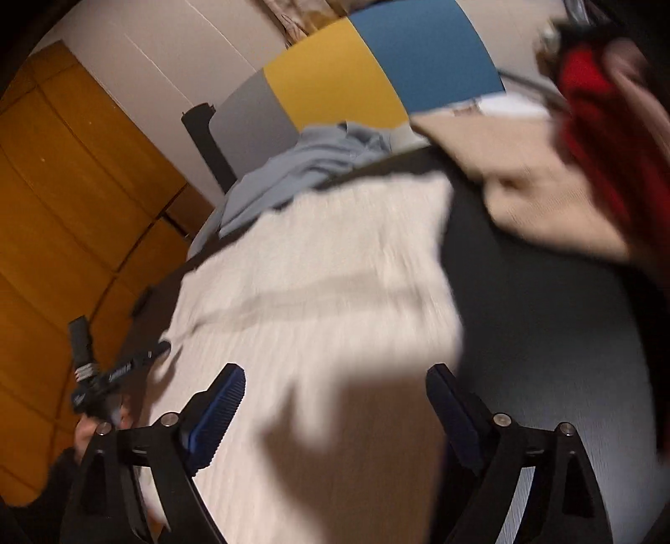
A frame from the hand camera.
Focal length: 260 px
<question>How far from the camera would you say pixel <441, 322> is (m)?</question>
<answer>0.151 m</answer>
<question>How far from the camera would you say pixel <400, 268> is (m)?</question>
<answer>0.188 m</answer>
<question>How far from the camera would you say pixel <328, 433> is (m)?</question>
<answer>0.150 m</answer>
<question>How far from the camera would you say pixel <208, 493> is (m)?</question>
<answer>0.159 m</answer>
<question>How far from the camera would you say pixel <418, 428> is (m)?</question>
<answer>0.126 m</answer>
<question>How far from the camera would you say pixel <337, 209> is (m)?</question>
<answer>0.291 m</answer>
